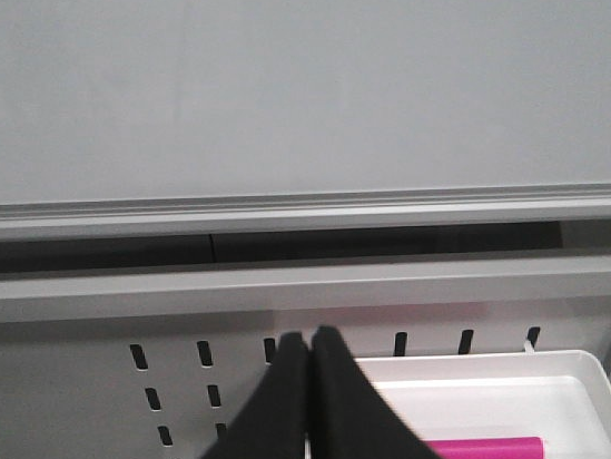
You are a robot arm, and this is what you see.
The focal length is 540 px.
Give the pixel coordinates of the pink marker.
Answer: (486, 452)
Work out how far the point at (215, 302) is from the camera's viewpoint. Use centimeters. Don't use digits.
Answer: Thirty centimetres
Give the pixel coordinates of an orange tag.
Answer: No orange tag visible
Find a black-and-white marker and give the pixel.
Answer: Not visible
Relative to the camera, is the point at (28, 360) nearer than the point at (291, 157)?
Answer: No
